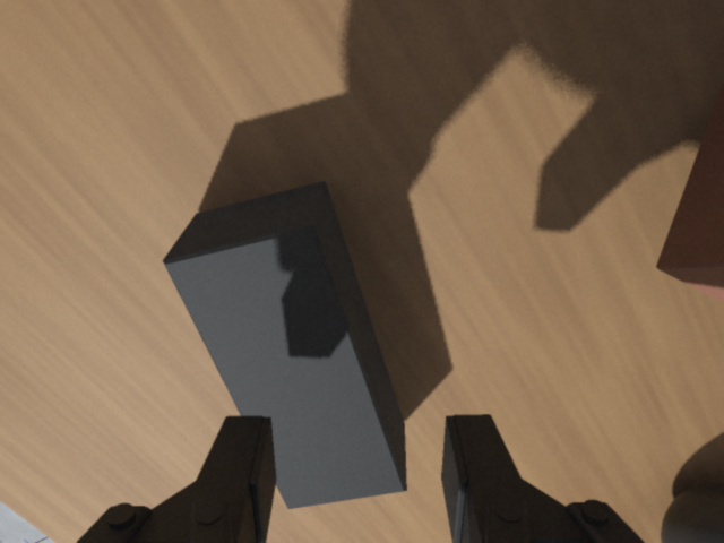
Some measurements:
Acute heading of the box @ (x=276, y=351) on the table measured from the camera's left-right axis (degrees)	74°
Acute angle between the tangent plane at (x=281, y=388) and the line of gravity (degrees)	90°
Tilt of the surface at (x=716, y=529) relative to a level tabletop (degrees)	77°
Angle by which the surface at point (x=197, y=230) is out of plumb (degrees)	0°
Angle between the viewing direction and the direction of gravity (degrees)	30°
